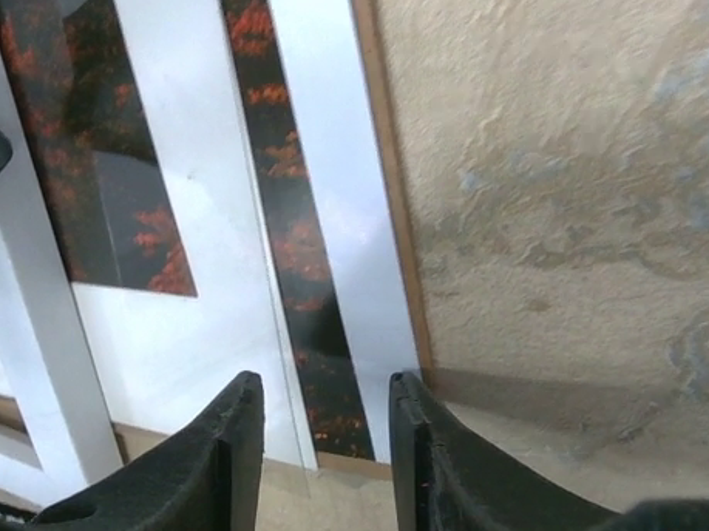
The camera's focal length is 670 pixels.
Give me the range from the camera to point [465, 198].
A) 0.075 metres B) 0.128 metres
B
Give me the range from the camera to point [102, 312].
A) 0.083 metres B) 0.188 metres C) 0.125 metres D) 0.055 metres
B
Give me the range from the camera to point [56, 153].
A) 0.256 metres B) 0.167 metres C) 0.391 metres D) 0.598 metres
B
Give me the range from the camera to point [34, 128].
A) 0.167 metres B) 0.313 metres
A
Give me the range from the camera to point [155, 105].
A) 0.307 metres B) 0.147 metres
B
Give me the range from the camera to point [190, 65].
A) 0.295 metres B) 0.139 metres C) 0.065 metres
B
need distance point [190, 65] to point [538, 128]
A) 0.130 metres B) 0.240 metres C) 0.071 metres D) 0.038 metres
C
